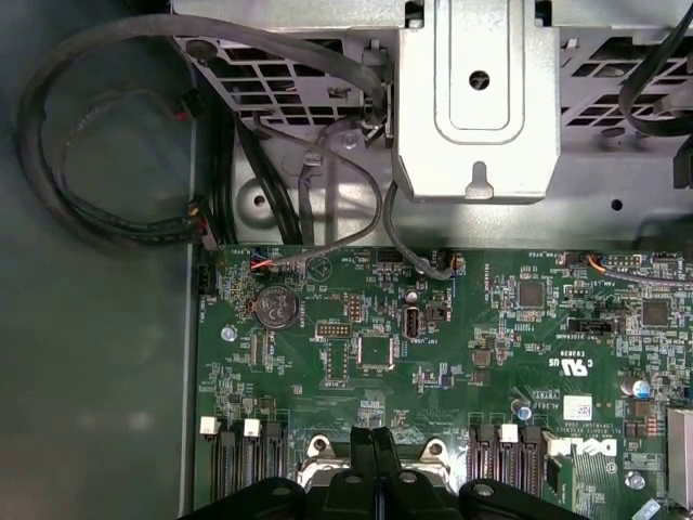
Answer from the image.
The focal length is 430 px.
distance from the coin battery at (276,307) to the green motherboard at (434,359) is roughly 8.0 cm
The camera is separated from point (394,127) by 13.5 cm.
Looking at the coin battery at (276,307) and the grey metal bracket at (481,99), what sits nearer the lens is the grey metal bracket.
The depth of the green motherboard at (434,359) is 20.7 cm.
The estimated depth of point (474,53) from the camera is 12.8 cm.
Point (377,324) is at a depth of 20.9 cm.
